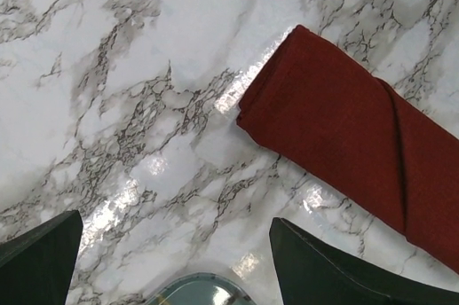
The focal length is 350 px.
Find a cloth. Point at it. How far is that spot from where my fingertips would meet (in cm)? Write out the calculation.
Where the fingertips would meet: pixel (172, 226), depth ≈ 14.9 cm
Cloth: pixel (313, 106), depth ≈ 26.4 cm
Forward = object depth - fingertip depth = 26.4 - 14.9 = 11.5 cm
Right of the fingertips ≈ 10.3 cm
Down from the fingertips ≈ -7.6 cm
Total distance = √(forward² + right² + down²) = √(11.5² + 10.3² + (-7.6)²) = 17.2 cm
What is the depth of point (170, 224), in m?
0.296
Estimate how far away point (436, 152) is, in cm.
26.4
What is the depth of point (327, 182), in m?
0.280
